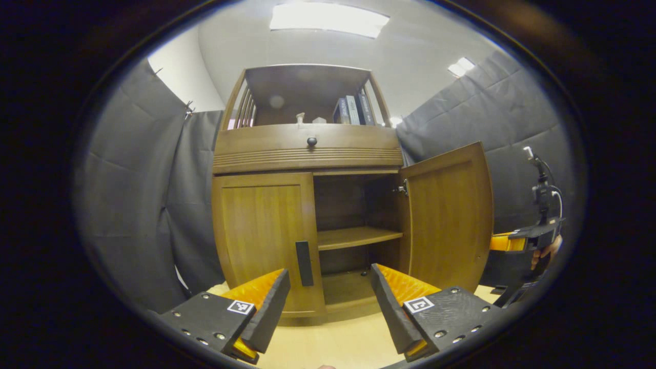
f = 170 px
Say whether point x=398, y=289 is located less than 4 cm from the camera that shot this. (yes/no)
No

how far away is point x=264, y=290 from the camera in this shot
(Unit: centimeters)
Point x=264, y=290 lies at roughly 8.5 cm from the camera.

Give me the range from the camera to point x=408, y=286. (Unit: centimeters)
The distance between the lens and point x=408, y=286 is 8.3 cm.

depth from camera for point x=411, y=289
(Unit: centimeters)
The depth of point x=411, y=289 is 7.8 cm.

